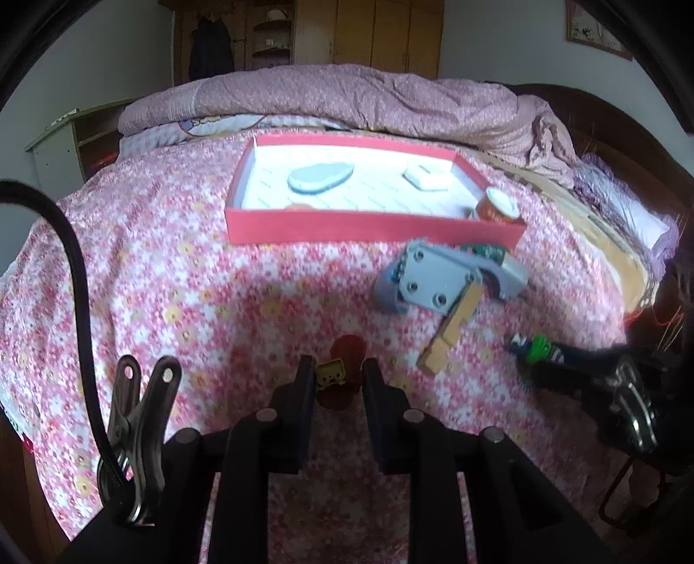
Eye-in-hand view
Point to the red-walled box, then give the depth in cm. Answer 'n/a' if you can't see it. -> (373, 226), 19.4 cm
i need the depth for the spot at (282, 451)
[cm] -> 6.6 cm.
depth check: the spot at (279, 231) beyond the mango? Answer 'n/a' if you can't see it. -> n/a
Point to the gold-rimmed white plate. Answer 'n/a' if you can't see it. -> n/a
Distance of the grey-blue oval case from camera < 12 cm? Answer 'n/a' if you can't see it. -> No.
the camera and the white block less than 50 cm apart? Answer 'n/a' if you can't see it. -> Yes.
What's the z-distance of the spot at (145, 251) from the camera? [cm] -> 18.1 cm.
